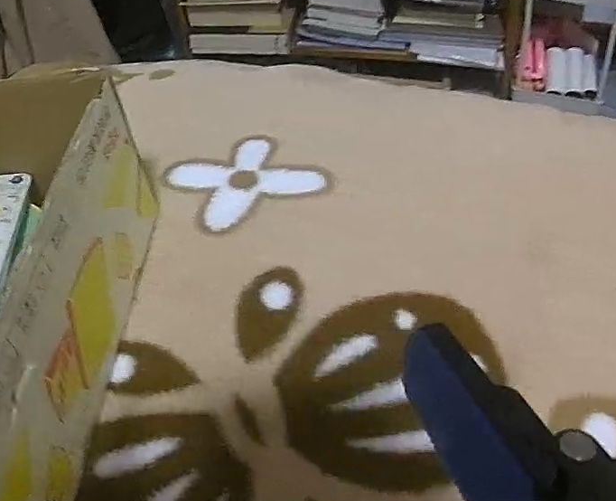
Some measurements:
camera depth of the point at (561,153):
384 millimetres
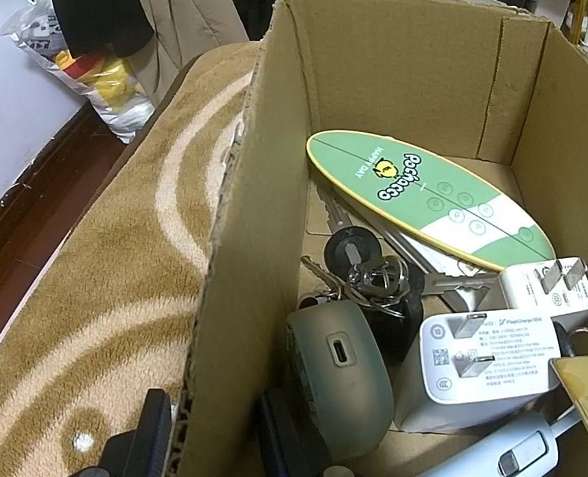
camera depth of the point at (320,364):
120 millimetres
